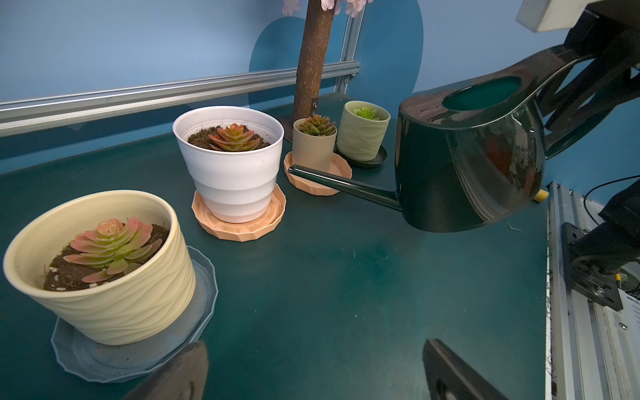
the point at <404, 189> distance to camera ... 26.9cm
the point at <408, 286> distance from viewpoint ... 31.1cm
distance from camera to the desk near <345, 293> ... 28.8cm
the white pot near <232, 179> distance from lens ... 26.1cm
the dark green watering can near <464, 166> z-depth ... 21.0cm
